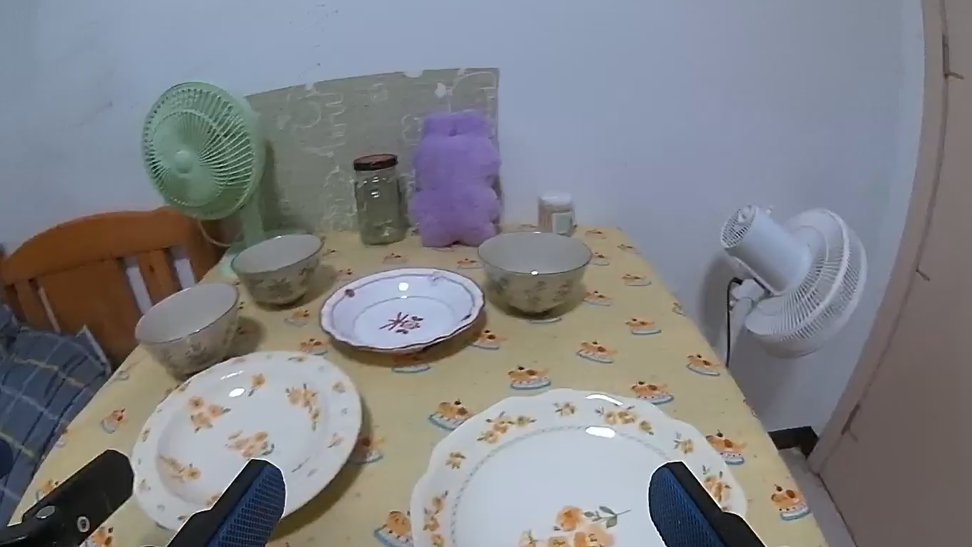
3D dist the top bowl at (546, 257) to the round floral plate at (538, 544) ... 354mm
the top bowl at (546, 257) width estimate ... 101mm
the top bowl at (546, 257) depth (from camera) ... 521mm
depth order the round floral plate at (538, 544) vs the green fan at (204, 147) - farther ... The green fan
